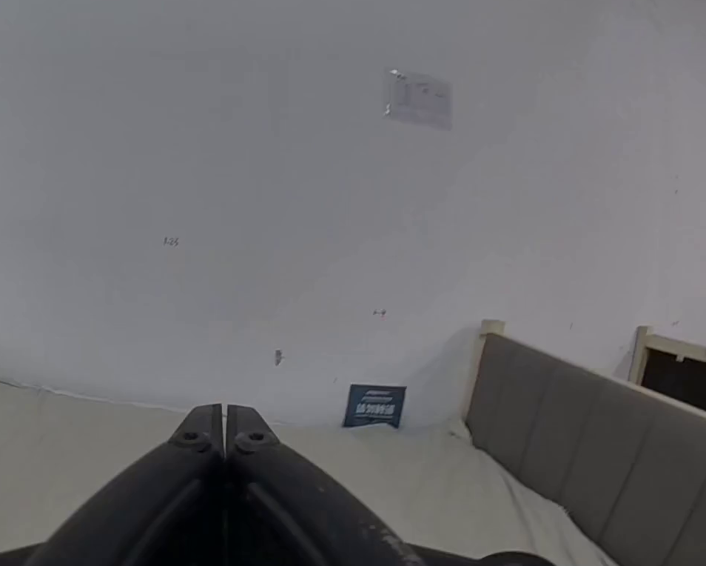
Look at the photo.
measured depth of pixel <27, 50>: 0.876 m.
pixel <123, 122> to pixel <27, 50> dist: 0.447 m.
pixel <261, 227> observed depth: 1.126 m.
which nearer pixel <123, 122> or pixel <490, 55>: Pixel <123, 122>.
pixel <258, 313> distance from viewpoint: 1.147 m.
